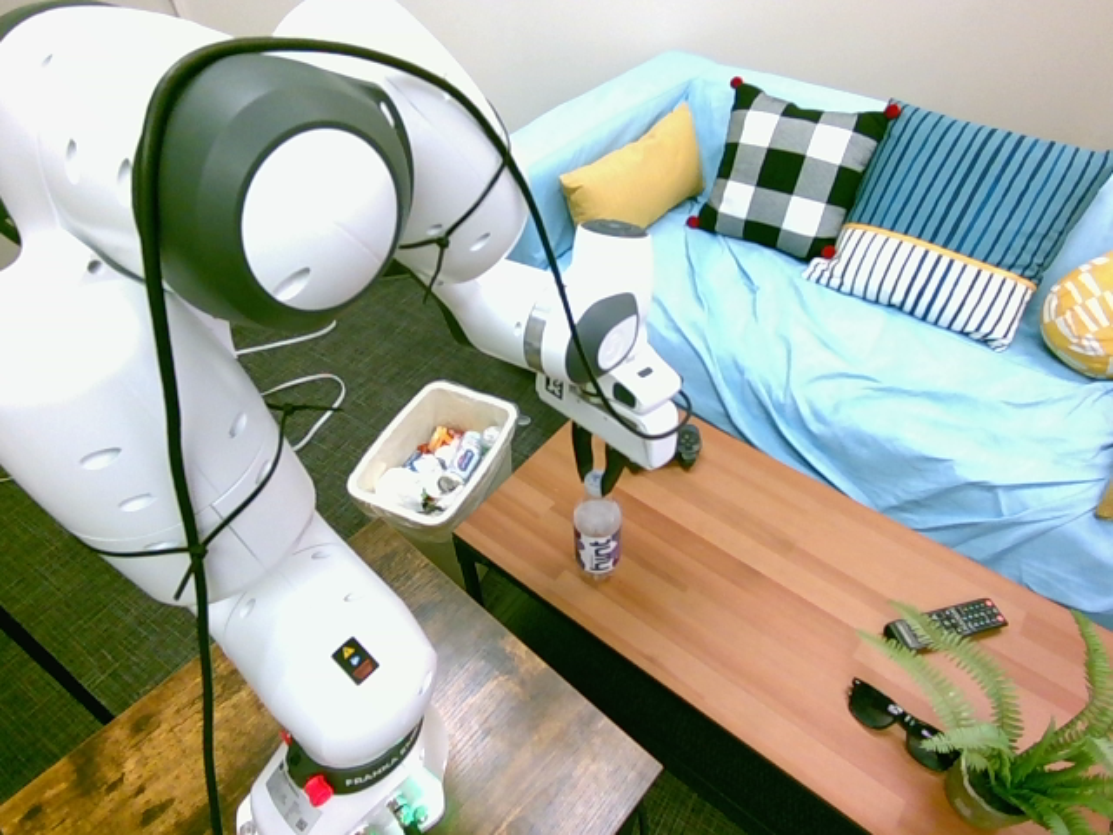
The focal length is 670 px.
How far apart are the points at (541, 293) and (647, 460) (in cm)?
23.7
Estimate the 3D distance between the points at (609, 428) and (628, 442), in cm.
3.1
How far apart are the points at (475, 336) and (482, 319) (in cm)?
2.4
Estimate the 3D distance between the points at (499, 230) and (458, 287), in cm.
19.3
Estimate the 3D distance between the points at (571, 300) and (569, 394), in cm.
21.9
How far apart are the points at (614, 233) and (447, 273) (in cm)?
24.9
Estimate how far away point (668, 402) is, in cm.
73.3
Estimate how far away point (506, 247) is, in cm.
43.9
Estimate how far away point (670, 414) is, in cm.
73.2
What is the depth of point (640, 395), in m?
0.701
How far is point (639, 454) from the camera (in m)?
0.759
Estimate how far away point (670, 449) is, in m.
0.754
